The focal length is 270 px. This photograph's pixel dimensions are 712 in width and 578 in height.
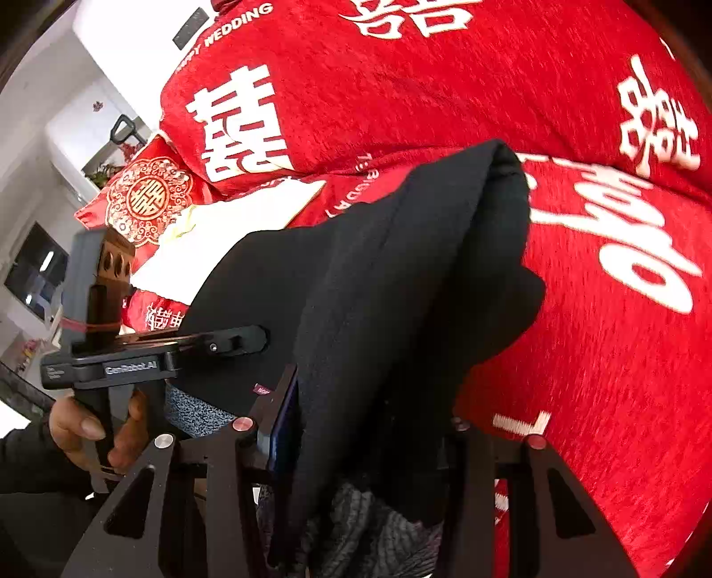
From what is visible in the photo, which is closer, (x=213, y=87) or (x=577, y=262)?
(x=577, y=262)

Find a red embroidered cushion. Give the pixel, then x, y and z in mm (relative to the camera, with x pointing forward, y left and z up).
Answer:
[147, 196], at (608, 605, 316)

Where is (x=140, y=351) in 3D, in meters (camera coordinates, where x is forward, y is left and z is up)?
(0.109, 0.107, -0.025)

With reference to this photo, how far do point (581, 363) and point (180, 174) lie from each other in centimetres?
98.3

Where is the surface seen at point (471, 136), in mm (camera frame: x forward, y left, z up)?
(336, -186, 255)

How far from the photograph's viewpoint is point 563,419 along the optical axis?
0.115 m

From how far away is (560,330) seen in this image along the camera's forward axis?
0.507 ft

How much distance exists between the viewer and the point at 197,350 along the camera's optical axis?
0.153 meters

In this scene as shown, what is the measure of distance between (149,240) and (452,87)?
0.826 metres

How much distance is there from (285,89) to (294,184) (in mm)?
226

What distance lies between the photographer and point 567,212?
0.219 metres

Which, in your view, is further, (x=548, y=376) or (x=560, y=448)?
(x=548, y=376)

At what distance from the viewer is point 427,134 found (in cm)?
37.2

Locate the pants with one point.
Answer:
(422, 267)

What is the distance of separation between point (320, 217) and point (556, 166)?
0.395 meters

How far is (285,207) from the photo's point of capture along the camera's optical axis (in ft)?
1.640

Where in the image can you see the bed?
(600,356)

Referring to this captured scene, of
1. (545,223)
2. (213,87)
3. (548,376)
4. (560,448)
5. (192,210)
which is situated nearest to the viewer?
(560,448)

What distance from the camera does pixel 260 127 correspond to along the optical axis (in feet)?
1.728

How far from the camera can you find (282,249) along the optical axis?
0.224 metres
